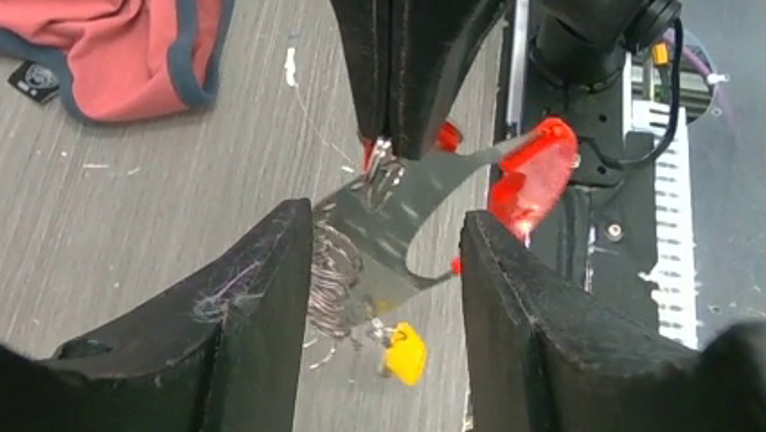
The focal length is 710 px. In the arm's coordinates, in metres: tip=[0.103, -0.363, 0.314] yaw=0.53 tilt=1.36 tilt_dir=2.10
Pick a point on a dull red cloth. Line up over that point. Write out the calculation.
Dull red cloth: pixel (115, 6)
Going straight down, the gripper lands at: (383, 250)
Error right in the image ≈ -0.195 m
Error up in the image ≈ 0.263 m
Image right, in the arm's axes = (cos(yaw), sin(yaw)) = (cos(0.53), sin(0.53)) = (0.863, 0.506)
Image up, in the arm's axes = (-sin(yaw), cos(yaw)) = (-0.506, 0.863)
Move = error right × image right + error up × image up = -0.195 × (0.863, 0.506) + 0.263 × (-0.506, 0.863) = (-0.301, 0.128) m
Target = tip + move = (0.103, -0.363) + (-0.301, 0.128) = (-0.198, -0.235) m
Length of the move = √((-0.301)² + 0.128²) = 0.327 m
Lined up before moving (within 0.02 m)? 0.327 ≥ 0.02, so no
